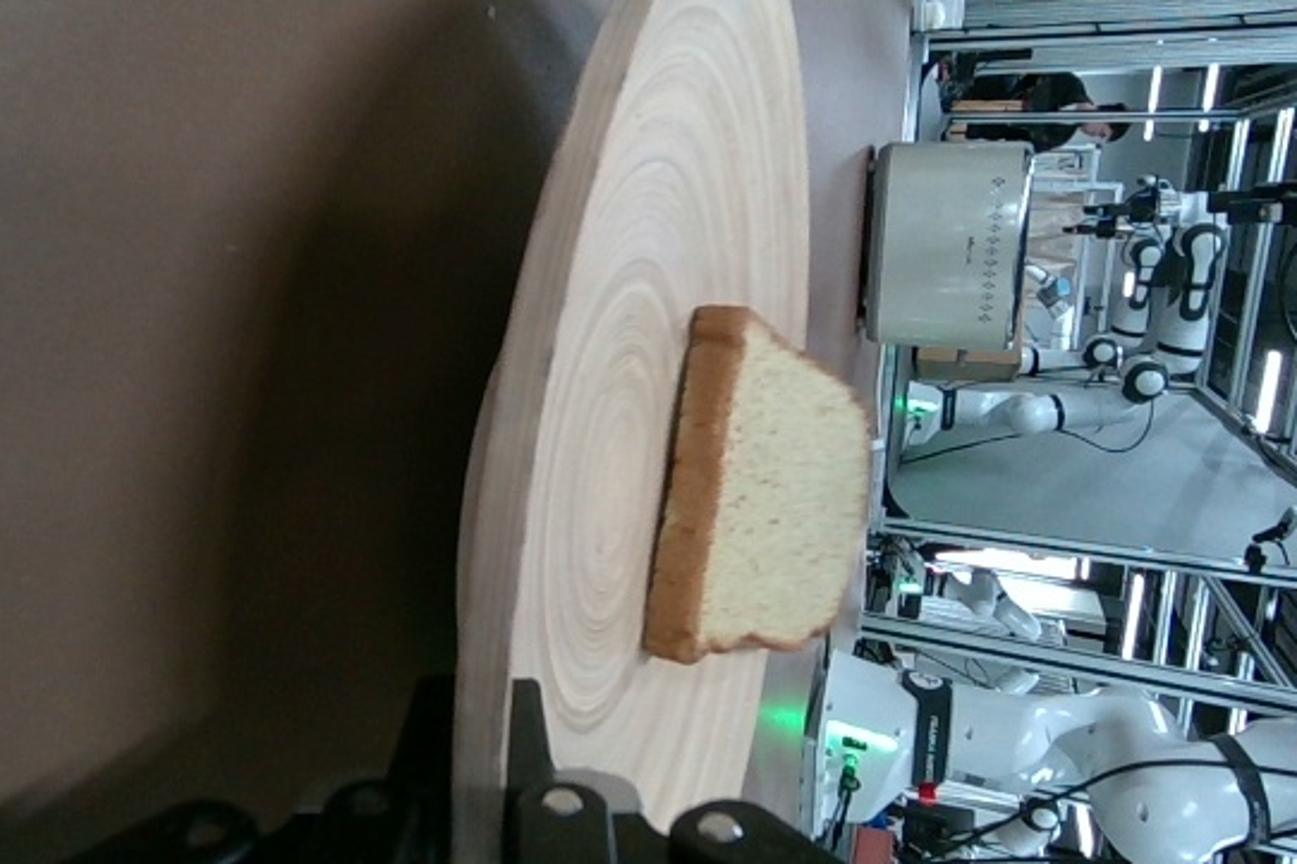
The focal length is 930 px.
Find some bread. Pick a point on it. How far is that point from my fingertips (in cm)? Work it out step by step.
Where the fingertips would meet: pixel (480, 732), depth ~ 16.4 cm
Bread: pixel (762, 532), depth ~ 32.6 cm
Ahead = object depth - fingertip depth = 32.6 - 16.4 = 16.2 cm
Right of the fingertips ~ 8.9 cm
Down from the fingertips ~ -0.9 cm
Distance = sqrt(ahead**2 + right**2 + down**2) = sqrt(16.2**2 + 8.9**2 + (-0.9)**2) = 18.5 cm
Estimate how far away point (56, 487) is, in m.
0.122
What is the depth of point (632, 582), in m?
0.278
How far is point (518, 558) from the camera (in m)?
0.127
